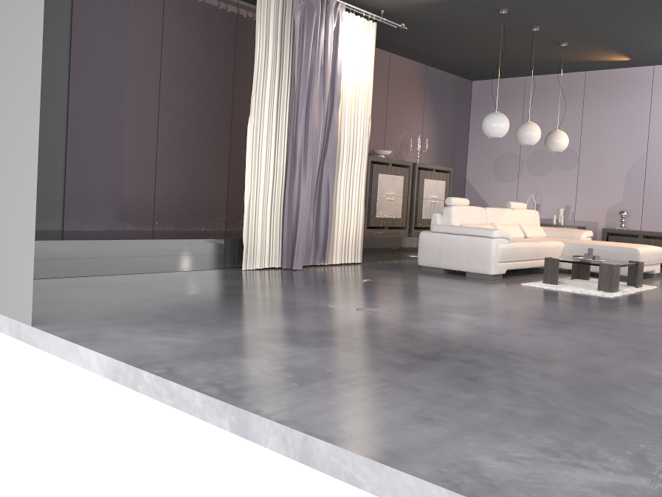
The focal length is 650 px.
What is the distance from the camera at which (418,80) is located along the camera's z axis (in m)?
10.4

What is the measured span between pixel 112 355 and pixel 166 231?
4.21 meters

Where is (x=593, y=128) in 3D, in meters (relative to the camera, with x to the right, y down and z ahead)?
(4.12, -1.88, 10.26)

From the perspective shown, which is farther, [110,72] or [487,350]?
[110,72]

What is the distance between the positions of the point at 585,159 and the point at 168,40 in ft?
22.2

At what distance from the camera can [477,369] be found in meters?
3.07

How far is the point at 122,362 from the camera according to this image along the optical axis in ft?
9.22

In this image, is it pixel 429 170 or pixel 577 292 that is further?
pixel 429 170

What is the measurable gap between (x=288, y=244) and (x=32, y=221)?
348 cm

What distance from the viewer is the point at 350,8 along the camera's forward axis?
285 inches

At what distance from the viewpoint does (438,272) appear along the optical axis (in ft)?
23.9

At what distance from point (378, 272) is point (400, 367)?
3.95 metres

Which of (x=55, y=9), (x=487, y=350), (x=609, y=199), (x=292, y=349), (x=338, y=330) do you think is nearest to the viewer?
(x=292, y=349)

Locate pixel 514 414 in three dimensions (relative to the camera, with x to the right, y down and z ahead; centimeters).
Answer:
(67, 61, 243)

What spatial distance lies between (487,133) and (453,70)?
380cm

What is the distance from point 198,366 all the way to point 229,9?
18.6 feet

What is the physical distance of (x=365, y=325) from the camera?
13.1 ft

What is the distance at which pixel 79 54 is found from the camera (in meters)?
6.14

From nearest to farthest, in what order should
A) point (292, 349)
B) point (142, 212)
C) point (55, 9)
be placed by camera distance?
point (292, 349) < point (55, 9) < point (142, 212)

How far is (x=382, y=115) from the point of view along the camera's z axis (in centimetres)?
976

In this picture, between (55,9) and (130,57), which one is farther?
(130,57)

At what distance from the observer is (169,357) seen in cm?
294

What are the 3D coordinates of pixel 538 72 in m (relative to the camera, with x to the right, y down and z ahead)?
(3.36, -2.86, 10.55)
